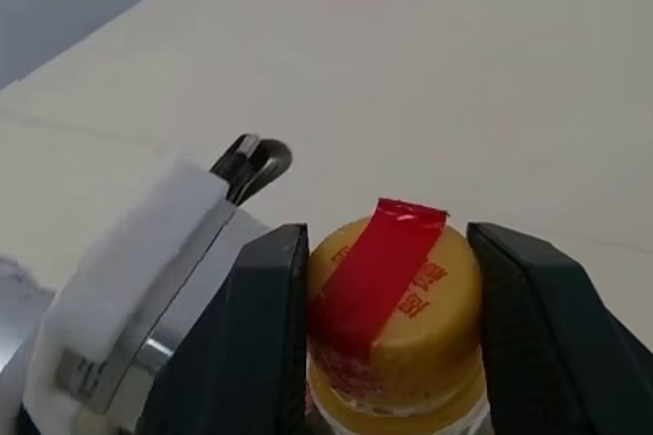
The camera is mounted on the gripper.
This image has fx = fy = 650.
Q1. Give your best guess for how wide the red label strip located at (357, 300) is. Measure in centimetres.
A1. 1.0 centimetres.

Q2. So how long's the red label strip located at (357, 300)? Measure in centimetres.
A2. 2.4 centimetres.

